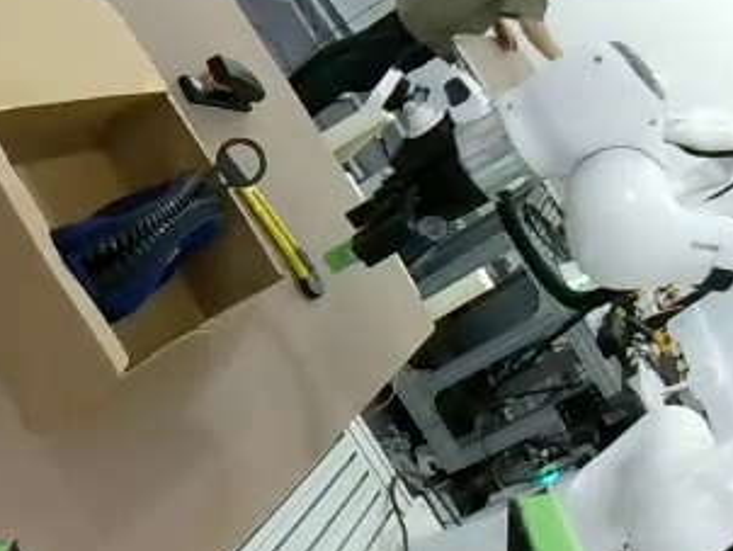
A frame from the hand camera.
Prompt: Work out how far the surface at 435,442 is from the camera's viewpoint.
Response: approximately 280.2 centimeters

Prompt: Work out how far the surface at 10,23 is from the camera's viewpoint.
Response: approximately 56.1 centimeters

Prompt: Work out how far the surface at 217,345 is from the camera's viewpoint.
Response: approximately 73.1 centimeters

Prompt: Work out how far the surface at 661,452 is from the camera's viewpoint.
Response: approximately 88.4 centimeters

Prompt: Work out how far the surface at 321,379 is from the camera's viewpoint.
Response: approximately 85.0 centimeters

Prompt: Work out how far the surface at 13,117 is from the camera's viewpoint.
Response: approximately 52.8 centimeters

